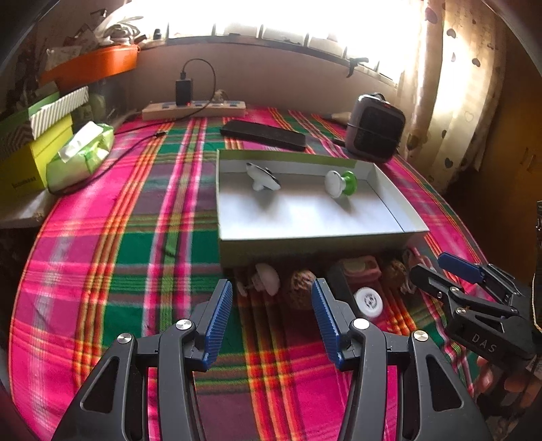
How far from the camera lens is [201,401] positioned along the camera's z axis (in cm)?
9.6

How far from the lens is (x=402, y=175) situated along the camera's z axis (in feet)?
1.285

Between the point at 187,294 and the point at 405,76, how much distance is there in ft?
2.527

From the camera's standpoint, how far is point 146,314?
0.129 meters

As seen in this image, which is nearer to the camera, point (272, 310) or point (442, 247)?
point (272, 310)

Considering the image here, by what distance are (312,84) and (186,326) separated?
69.2cm

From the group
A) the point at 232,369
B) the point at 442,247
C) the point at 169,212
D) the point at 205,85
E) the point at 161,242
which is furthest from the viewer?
the point at 205,85

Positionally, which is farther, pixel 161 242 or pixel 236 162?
pixel 236 162

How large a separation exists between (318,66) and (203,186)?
0.566 m

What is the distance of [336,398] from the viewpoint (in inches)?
4.25

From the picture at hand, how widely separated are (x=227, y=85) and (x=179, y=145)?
0.338 meters

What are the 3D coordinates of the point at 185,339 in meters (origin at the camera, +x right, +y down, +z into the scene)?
(-0.033, 0.042, 0.069)

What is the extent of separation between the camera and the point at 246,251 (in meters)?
0.157

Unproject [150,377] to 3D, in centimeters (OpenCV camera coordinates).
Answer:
(-8.2, 9.9, 9.8)

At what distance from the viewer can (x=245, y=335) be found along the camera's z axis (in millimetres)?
135

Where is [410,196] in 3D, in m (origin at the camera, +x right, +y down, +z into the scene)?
(0.262, -0.064, 0.326)

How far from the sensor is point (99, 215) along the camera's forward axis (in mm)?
179

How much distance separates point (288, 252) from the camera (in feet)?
0.554

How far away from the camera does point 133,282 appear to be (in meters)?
0.143

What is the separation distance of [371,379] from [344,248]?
0.142 m

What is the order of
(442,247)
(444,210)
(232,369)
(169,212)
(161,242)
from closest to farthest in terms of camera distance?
1. (232,369)
2. (161,242)
3. (169,212)
4. (442,247)
5. (444,210)

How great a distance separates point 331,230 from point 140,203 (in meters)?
0.216

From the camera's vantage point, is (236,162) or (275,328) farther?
(236,162)
